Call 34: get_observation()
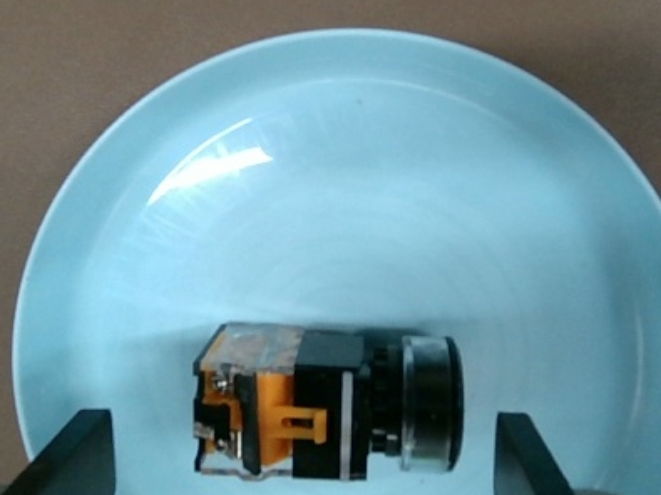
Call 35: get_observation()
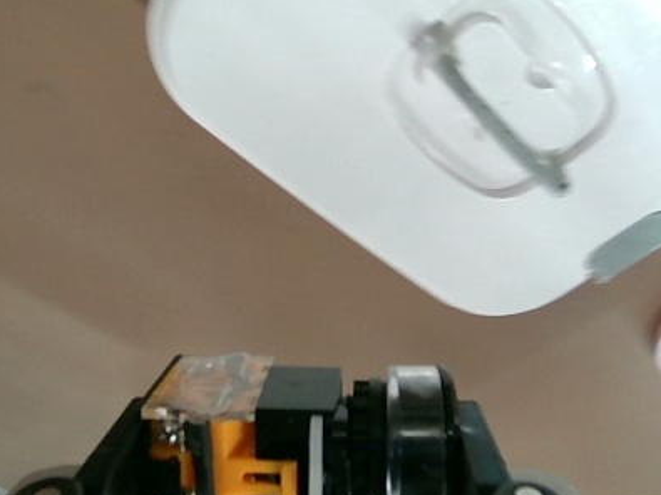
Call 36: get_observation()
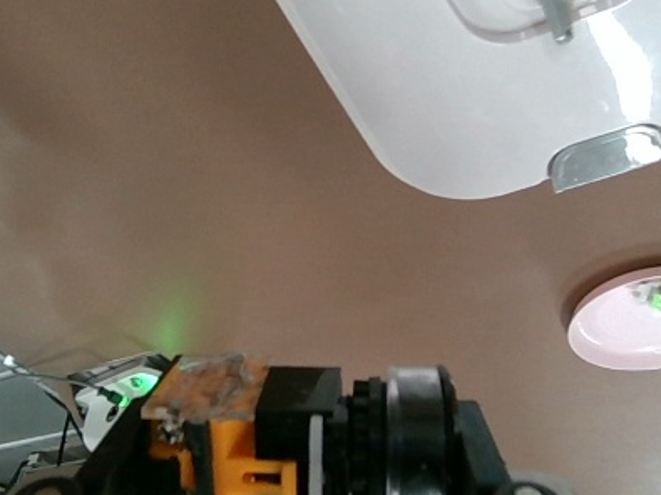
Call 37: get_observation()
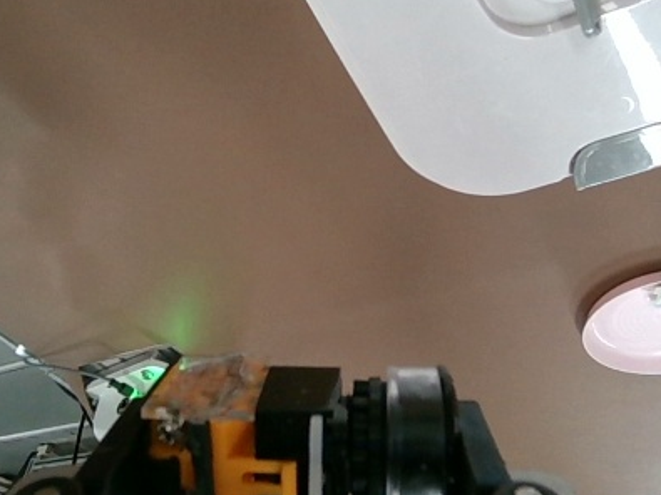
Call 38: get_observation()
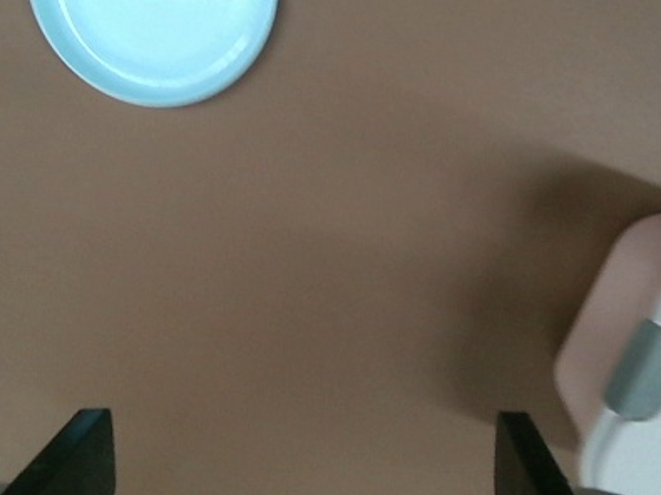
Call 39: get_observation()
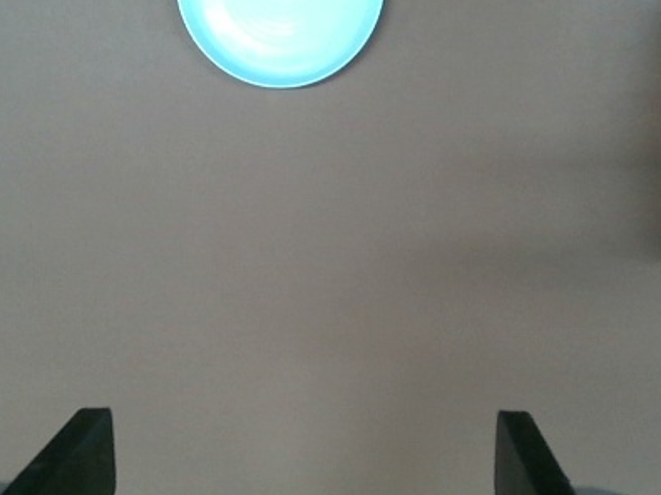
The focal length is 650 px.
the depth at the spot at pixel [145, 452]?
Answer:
699mm or so.
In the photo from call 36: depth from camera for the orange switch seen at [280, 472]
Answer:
Roughly 134mm from the viewpoint.
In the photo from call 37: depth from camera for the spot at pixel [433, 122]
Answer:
Depth: 340mm.
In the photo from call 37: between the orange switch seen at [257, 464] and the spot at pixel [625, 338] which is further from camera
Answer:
The spot at pixel [625, 338], it's more distant.
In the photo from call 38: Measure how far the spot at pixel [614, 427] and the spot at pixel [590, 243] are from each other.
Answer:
It comes to 177mm.
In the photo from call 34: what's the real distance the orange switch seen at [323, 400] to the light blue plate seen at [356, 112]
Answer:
Roughly 75mm.
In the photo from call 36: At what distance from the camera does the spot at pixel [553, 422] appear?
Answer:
Estimated at 926mm.
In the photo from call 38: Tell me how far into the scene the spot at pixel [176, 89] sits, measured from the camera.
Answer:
The camera is 505mm from the spot at pixel [176, 89].
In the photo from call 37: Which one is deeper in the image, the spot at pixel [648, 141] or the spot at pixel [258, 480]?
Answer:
That's the spot at pixel [648, 141].
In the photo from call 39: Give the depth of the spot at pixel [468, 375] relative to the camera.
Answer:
The spot at pixel [468, 375] sits about 658mm away.
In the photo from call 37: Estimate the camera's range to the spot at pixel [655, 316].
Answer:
I'd say 688mm.
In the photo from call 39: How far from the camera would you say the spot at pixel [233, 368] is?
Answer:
It's 670mm away.
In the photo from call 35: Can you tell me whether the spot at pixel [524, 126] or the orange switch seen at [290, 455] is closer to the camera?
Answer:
The orange switch seen at [290, 455] sits closer.
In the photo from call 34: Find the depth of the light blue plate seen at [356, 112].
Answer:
Close to 172mm.
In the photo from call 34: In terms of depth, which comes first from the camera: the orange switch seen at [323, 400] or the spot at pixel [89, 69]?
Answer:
The orange switch seen at [323, 400] is closer.
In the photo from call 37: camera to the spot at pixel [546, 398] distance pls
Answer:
Depth: 867mm.
